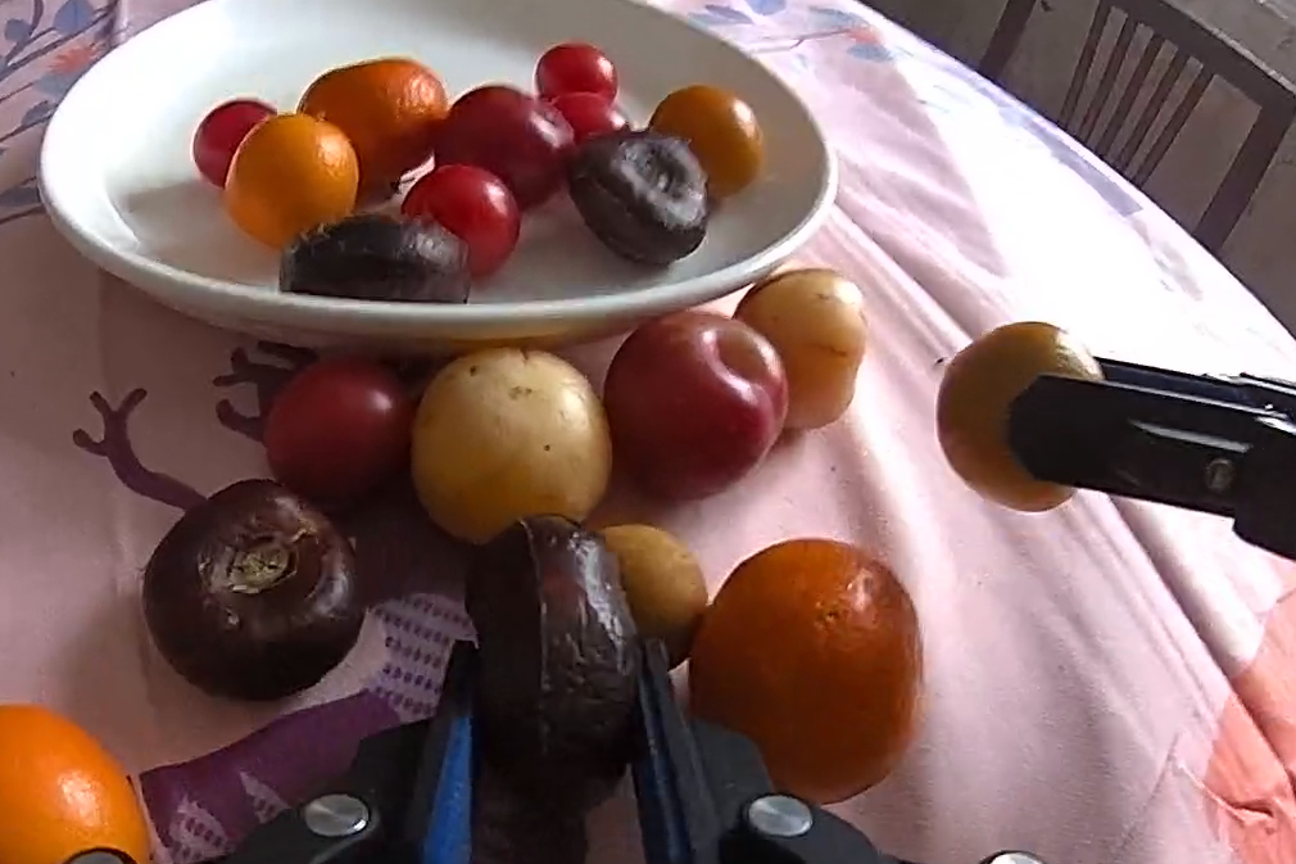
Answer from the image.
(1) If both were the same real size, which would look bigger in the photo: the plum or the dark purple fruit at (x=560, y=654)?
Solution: The dark purple fruit
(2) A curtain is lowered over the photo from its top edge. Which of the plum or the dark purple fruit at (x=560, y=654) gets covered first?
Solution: The plum
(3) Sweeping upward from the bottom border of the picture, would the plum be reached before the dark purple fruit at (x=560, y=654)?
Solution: No
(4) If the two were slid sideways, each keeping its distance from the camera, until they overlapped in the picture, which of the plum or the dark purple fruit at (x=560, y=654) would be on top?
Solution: The dark purple fruit
